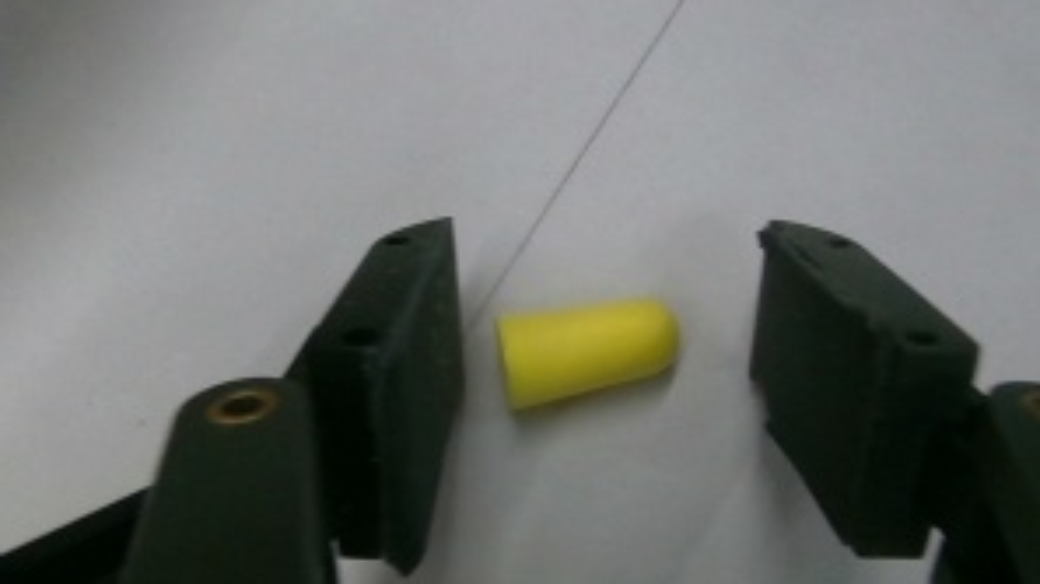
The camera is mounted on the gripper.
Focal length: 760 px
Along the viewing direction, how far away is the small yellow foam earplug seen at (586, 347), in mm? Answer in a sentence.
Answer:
From where the picture was taken, the small yellow foam earplug seen at (586, 347) is about 98 mm away.
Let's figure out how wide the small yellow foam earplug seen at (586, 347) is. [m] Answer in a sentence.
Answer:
For the small yellow foam earplug seen at (586, 347), the width is 0.01 m.
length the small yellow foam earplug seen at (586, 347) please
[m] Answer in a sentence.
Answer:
Tip to tip, the small yellow foam earplug seen at (586, 347) measures about 0.02 m.
